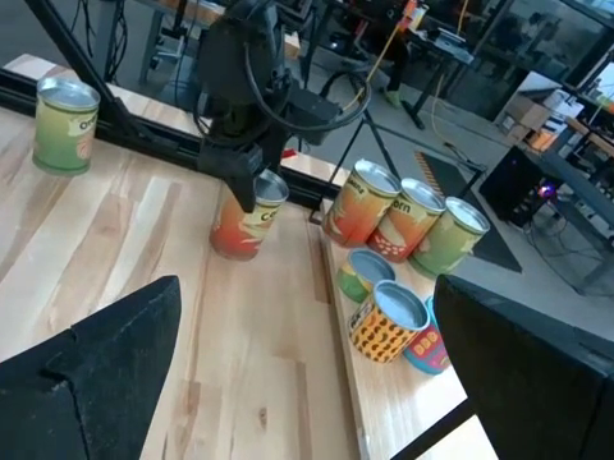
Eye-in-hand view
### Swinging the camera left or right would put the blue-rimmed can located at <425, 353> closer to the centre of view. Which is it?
right

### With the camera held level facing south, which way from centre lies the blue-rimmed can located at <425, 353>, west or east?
west

